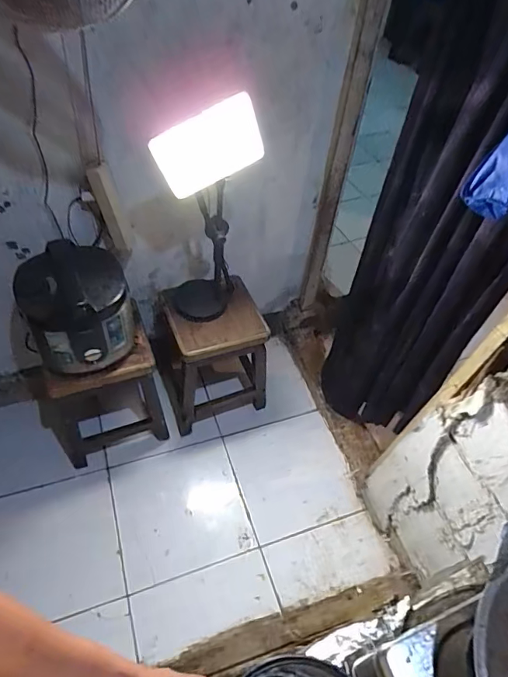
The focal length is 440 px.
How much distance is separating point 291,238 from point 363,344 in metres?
0.48

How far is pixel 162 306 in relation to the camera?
5.034 feet

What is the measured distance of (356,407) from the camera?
1686 millimetres

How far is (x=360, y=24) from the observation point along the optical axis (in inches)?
42.79

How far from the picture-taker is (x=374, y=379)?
1564 mm

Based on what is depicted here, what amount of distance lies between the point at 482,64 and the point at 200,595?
1.48 meters

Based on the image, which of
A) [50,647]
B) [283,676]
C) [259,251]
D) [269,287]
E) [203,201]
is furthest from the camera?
[269,287]

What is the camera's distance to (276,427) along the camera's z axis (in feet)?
5.60

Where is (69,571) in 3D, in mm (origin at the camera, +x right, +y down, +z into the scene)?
(-602, 759, 1451)

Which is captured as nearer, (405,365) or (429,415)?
(429,415)

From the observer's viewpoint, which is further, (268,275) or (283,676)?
(268,275)

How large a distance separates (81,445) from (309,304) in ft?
3.49

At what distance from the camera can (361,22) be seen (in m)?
1.11

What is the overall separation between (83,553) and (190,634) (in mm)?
461

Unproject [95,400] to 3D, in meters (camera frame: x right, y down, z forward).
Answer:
(-0.586, 0.231, 1.642)

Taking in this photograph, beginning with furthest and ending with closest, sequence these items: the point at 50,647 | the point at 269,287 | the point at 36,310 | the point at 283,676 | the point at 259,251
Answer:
the point at 269,287
the point at 259,251
the point at 36,310
the point at 283,676
the point at 50,647

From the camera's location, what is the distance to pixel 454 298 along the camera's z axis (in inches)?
42.81

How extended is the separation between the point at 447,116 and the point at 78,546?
1.62 metres

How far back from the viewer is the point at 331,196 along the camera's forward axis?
61.03 inches

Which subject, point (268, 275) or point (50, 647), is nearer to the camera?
point (50, 647)

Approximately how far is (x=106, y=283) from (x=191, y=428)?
0.73 meters

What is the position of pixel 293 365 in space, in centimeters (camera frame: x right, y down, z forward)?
(16.9, 11.6, 192.1)

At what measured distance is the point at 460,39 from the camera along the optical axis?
896 mm
